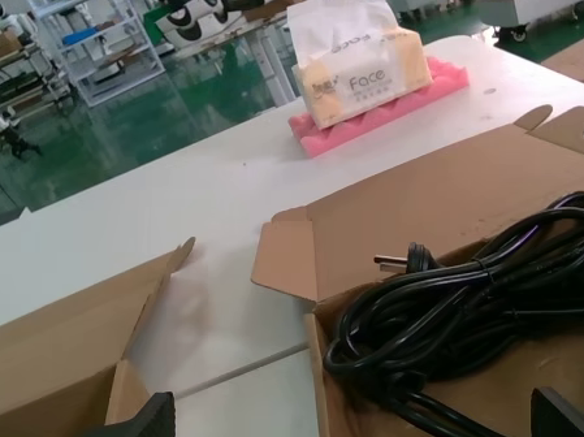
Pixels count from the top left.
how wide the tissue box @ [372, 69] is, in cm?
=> about 8.6cm
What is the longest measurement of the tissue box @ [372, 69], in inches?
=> about 6.3in
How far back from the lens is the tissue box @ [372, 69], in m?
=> about 0.626m
